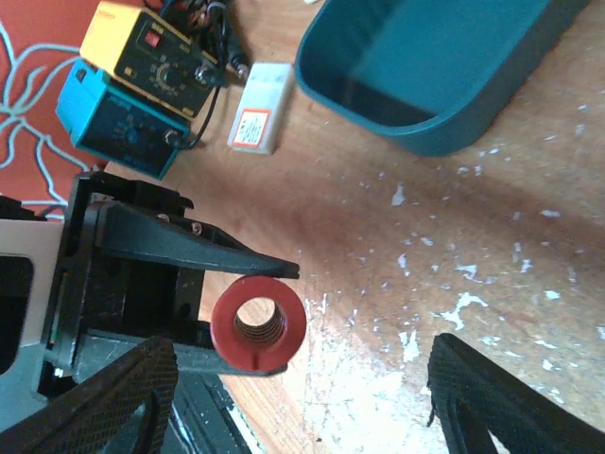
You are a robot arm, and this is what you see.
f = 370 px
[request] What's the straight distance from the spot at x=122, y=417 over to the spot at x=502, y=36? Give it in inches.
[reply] 12.7
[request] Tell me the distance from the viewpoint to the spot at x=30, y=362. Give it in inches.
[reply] 18.3
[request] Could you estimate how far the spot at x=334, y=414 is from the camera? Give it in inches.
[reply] 10.5
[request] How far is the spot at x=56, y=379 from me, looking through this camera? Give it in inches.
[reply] 6.0
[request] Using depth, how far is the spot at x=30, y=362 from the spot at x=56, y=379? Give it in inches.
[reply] 16.1
